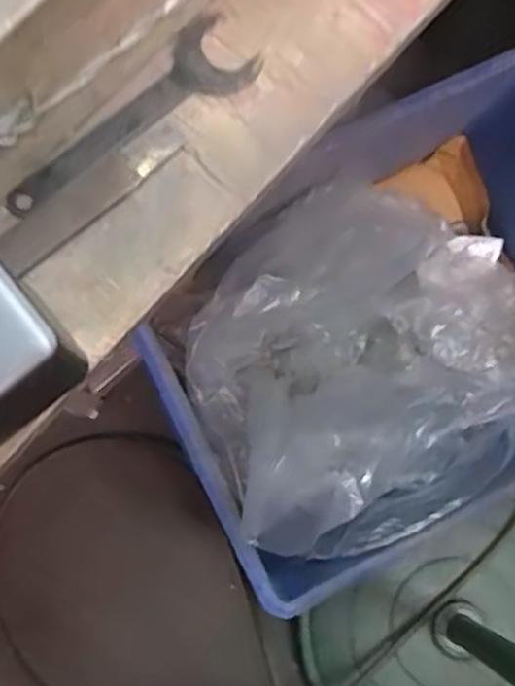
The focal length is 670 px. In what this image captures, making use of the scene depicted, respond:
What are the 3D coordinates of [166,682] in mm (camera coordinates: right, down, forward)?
(-139, 520, 1002)

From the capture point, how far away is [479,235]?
954 mm

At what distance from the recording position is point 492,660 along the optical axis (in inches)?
29.36

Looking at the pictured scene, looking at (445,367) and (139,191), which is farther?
(445,367)

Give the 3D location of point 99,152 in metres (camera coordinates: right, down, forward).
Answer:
(-0.071, -0.085, 0.308)

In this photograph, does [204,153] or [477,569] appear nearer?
[204,153]

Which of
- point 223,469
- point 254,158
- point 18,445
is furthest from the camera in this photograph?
point 223,469

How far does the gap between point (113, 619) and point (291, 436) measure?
1.773ft

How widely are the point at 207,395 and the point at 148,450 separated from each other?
0.29 metres

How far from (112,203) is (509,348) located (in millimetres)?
694

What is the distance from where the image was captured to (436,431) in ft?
2.36

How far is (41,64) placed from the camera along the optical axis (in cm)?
26.8

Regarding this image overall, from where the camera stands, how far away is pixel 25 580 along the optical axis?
105.5 cm

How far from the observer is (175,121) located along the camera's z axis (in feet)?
1.03

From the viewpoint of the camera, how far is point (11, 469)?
0.99 metres

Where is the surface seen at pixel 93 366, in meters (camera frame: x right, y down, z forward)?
(-0.070, 0.010, 0.289)

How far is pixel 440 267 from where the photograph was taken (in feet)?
2.98

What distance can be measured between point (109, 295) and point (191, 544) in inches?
29.59

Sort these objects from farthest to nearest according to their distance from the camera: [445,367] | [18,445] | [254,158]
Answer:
[445,367] > [254,158] > [18,445]

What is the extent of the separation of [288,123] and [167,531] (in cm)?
78.9

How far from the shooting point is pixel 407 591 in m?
0.90

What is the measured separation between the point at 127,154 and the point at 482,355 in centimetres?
65.2

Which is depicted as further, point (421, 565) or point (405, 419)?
point (421, 565)
